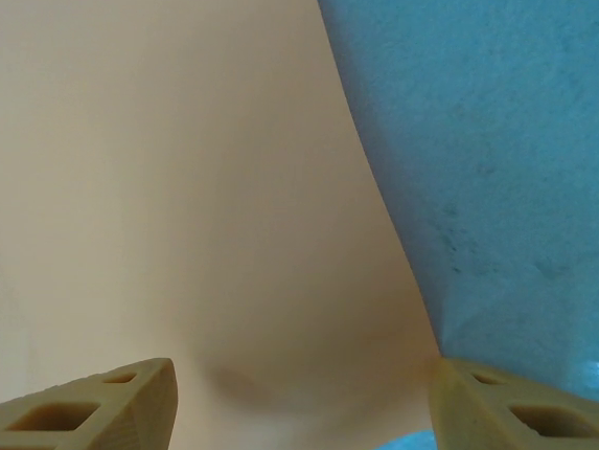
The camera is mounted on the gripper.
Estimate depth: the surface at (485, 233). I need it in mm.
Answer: 84 millimeters.
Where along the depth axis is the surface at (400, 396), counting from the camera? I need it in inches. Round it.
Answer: 4 inches.
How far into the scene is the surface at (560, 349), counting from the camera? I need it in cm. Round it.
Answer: 8 centimeters.
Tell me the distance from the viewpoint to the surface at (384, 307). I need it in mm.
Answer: 94 millimeters.
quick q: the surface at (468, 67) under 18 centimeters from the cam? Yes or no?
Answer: Yes.
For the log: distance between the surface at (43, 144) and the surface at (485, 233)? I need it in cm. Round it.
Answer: 12 centimeters.
